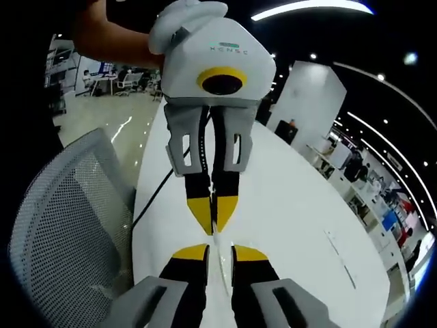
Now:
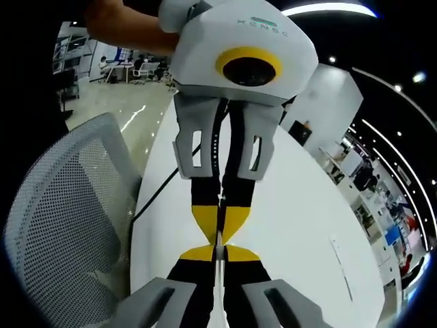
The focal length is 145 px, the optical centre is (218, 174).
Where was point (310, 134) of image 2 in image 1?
[296, 132]
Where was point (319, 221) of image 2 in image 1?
[313, 216]
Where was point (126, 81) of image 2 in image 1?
[111, 93]
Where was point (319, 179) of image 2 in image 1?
[309, 175]
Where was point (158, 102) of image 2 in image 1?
[143, 112]
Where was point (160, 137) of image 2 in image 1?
[149, 146]
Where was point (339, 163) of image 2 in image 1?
[328, 157]
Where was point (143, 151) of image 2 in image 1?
[133, 163]
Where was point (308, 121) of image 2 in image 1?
[293, 120]
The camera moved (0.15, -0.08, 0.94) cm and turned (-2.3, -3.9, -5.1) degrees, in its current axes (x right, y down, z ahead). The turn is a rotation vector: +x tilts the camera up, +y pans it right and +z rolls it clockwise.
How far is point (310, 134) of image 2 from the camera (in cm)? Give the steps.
In image 1: (296, 132)
Lens distortion: too large to triangulate
Depth by eye: about 218.5 cm
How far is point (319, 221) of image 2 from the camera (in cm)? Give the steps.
In image 1: (313, 216)
Lens distortion: too large to triangulate
Depth by eye: about 42.3 cm
